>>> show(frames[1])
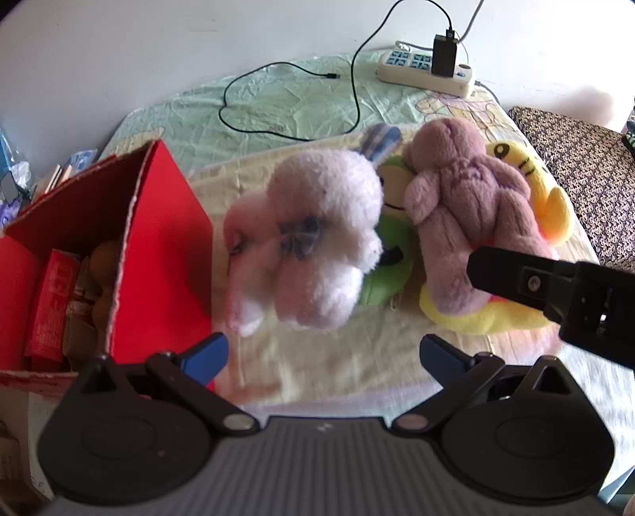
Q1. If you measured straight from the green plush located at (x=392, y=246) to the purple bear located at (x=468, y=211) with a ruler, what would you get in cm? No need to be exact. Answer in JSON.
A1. {"answer_cm": 6}

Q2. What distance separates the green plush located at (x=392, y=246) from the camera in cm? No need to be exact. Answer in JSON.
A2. {"answer_cm": 21}

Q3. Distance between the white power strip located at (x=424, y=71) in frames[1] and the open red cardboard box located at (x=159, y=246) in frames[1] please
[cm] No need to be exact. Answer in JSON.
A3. {"answer_cm": 46}

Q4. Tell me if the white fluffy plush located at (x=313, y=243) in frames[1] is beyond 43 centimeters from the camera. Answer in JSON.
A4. {"answer": false}

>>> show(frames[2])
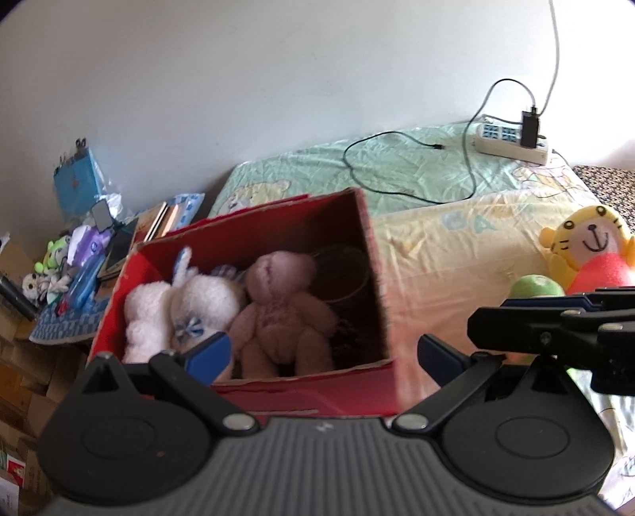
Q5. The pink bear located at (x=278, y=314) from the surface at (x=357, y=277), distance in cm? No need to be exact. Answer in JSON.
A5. {"answer_cm": 11}

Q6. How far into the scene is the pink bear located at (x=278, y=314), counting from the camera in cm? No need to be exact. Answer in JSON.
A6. {"answer_cm": 26}

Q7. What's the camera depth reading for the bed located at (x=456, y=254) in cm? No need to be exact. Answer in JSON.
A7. {"answer_cm": 37}

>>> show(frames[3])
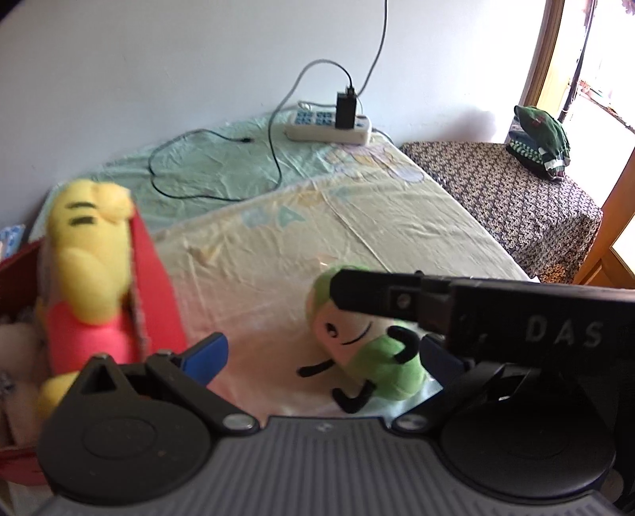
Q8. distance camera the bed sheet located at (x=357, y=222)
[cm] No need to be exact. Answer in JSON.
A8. {"answer_cm": 40}

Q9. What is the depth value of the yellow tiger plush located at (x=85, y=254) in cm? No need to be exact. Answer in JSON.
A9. {"answer_cm": 12}

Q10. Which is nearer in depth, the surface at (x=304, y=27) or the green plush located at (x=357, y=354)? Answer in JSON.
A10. {"answer": "green plush located at (x=357, y=354)"}

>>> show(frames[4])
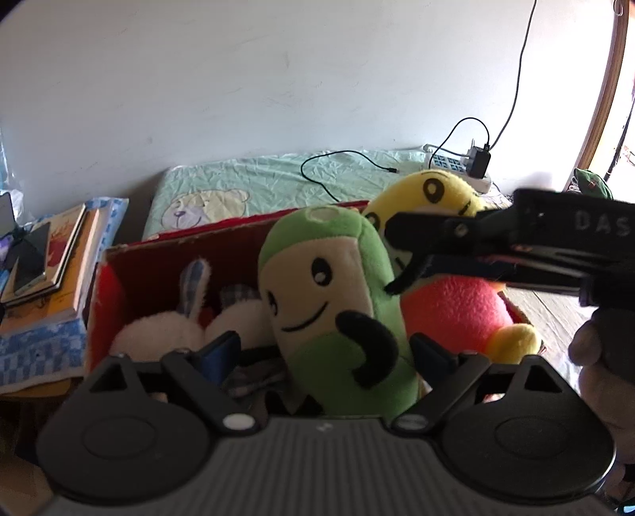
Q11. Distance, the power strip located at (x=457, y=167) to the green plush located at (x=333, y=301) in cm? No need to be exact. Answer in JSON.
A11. {"answer_cm": 62}

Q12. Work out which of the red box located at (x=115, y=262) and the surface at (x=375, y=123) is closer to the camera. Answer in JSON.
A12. {"answer": "red box located at (x=115, y=262)"}

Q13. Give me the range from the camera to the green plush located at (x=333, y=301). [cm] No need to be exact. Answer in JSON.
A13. {"answer_cm": 14}

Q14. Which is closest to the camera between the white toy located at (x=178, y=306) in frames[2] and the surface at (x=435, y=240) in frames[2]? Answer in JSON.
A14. {"answer": "white toy located at (x=178, y=306) in frames[2]"}

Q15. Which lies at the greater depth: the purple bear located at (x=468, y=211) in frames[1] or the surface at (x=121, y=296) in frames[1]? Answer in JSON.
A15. {"answer": "purple bear located at (x=468, y=211) in frames[1]"}

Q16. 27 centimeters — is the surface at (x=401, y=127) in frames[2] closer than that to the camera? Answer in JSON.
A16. {"answer": false}

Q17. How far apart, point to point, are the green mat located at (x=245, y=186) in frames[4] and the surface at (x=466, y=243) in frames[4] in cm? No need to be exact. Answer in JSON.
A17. {"answer_cm": 48}

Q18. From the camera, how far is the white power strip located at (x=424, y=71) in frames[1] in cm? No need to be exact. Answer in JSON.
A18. {"answer_cm": 39}

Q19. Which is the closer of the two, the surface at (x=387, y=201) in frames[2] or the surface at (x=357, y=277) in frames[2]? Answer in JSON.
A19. {"answer": "surface at (x=357, y=277) in frames[2]"}

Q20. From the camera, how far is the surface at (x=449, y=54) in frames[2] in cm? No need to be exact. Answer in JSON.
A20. {"answer_cm": 50}

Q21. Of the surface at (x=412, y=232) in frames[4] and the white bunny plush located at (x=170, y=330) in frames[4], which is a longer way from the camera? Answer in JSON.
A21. {"answer": "white bunny plush located at (x=170, y=330) in frames[4]"}

